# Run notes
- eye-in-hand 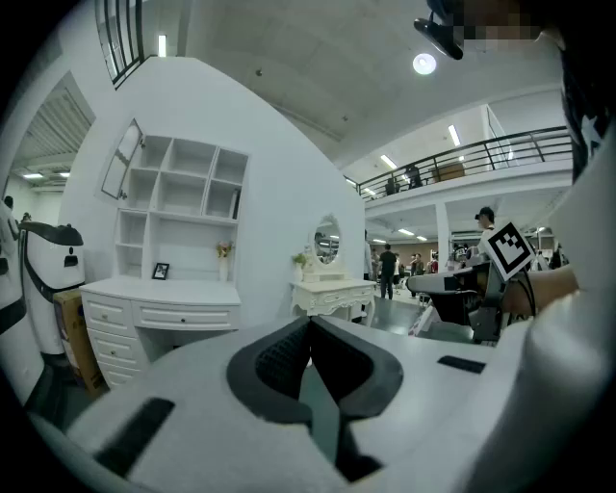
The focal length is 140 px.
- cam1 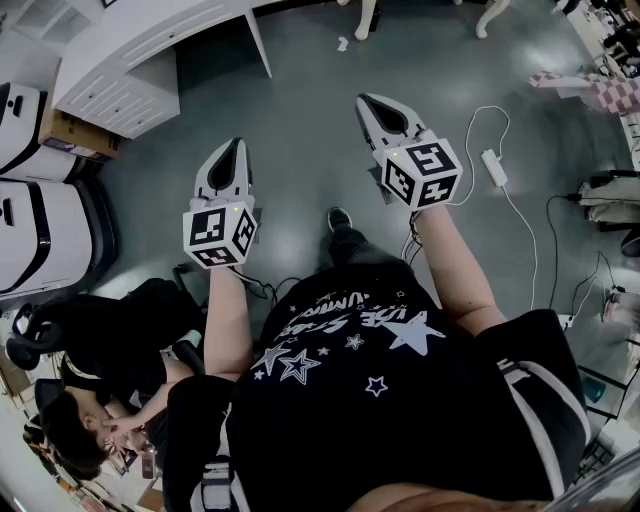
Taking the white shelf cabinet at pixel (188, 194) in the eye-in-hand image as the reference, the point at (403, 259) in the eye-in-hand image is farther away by 517 cm.
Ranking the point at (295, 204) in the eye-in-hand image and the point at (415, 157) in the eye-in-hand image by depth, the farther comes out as the point at (415, 157) in the eye-in-hand image.
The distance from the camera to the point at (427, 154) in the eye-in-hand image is 417 cm.
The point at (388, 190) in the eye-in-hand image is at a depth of 413 cm.
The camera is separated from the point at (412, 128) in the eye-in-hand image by 309 cm.
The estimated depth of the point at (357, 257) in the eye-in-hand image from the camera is 221 cm.
